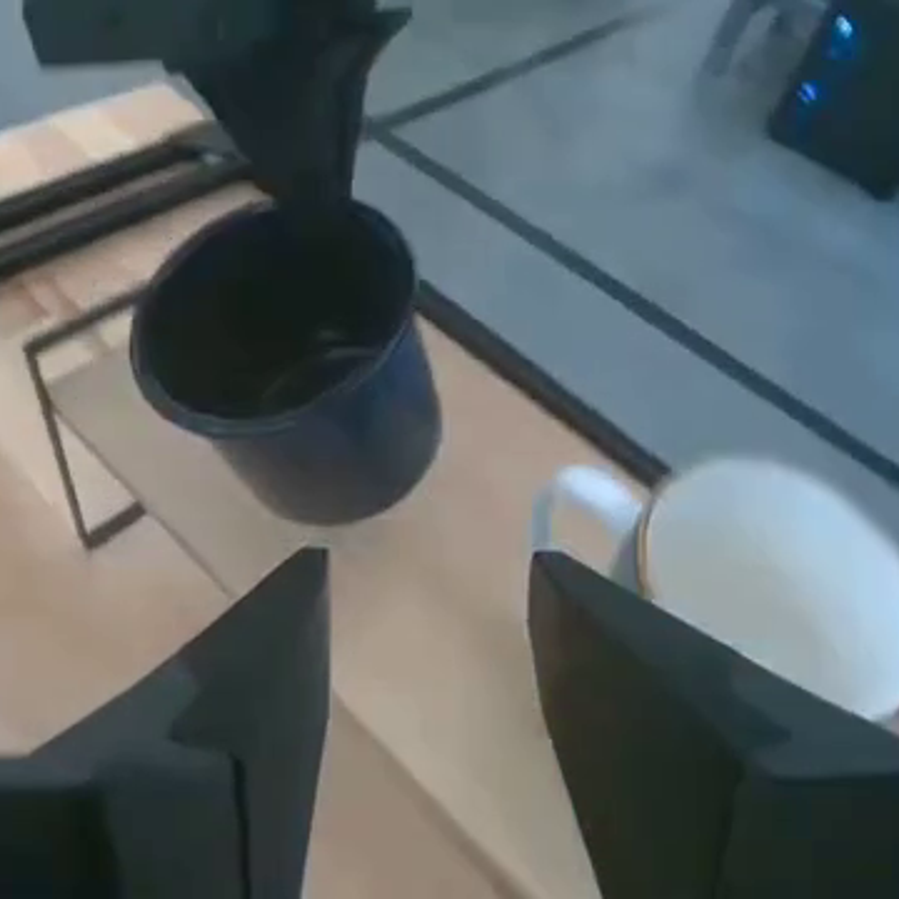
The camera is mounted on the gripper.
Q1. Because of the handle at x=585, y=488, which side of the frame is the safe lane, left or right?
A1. left

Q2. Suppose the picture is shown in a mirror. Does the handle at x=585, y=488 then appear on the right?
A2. no

